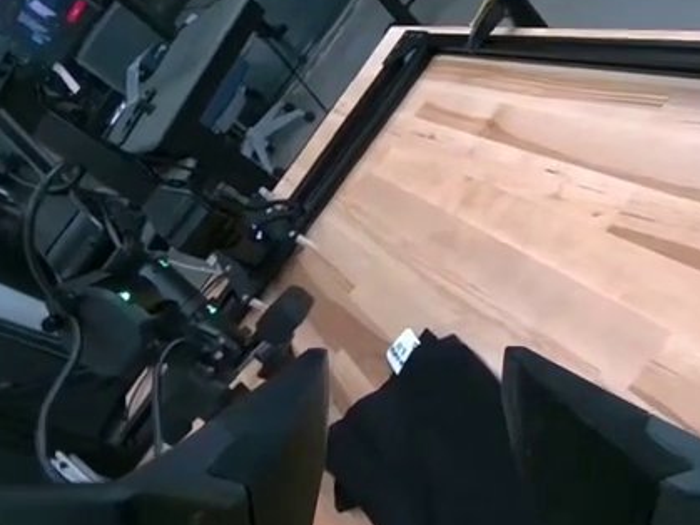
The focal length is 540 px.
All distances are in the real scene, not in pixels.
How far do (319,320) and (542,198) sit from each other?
291 mm

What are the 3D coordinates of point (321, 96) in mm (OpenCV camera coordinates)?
(-173, -1037, 3445)

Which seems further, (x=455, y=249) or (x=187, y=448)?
(x=455, y=249)

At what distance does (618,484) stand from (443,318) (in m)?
0.435

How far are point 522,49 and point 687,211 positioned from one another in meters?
0.306

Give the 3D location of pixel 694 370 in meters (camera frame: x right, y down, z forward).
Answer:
(0.208, 0.065, 0.318)

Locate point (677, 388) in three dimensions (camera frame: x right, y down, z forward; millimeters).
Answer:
(198, 76, 319)

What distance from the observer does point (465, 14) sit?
2.685 metres

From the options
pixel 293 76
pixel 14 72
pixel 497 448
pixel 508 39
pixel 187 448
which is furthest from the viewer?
pixel 293 76

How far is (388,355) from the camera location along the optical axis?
521 mm

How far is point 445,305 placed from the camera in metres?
0.501

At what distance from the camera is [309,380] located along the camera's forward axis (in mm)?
89

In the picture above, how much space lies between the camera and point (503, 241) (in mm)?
488

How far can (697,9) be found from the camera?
1.620 m

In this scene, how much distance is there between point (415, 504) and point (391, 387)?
0.352 feet

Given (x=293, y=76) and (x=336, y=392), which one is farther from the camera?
(x=293, y=76)

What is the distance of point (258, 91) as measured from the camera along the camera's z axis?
12.099ft

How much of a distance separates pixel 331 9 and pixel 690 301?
3770mm

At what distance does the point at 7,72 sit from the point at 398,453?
0.498 m

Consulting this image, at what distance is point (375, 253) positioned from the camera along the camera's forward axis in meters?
0.628

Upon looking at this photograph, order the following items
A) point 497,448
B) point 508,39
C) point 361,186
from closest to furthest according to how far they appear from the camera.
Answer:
point 497,448 → point 508,39 → point 361,186

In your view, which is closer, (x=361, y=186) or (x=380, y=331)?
(x=380, y=331)

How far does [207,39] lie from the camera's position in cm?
134.3
